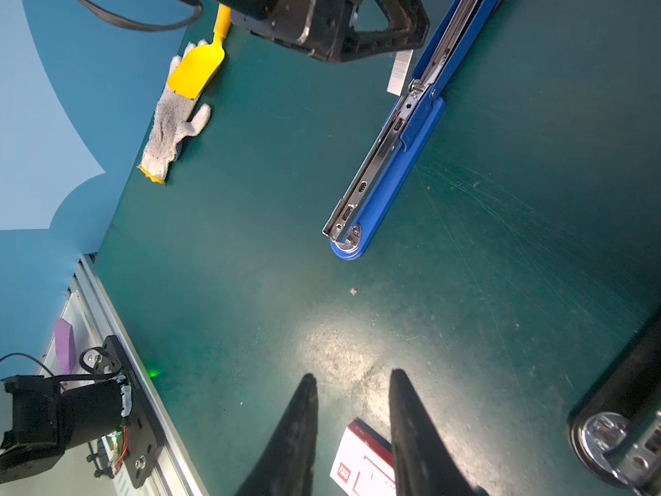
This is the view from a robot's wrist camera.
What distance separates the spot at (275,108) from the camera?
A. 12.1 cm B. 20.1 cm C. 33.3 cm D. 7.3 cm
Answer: C
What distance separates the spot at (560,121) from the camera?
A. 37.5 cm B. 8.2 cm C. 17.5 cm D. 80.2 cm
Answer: C
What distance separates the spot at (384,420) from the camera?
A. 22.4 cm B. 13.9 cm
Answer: A
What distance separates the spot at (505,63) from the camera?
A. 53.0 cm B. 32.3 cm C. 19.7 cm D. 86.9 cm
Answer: C
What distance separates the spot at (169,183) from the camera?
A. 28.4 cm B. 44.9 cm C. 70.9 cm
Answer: B
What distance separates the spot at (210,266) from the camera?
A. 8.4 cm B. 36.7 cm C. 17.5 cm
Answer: B
